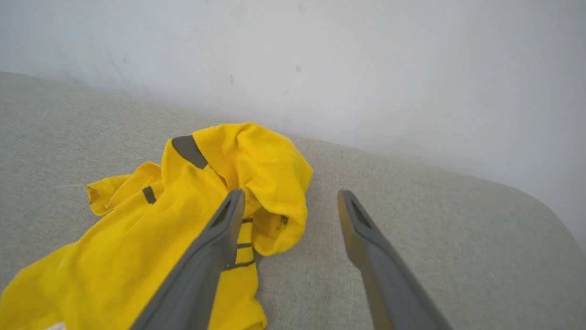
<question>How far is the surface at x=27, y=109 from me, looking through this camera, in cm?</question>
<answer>30.7 centimetres</answer>
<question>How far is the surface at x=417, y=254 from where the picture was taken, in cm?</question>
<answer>23.2 centimetres</answer>
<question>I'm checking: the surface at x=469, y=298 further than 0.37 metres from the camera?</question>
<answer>nope</answer>
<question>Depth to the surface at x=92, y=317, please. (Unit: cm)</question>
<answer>12.2 centimetres</answer>
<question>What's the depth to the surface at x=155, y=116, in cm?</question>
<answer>33.3 centimetres</answer>
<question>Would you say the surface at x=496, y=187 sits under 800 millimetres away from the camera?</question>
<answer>yep</answer>
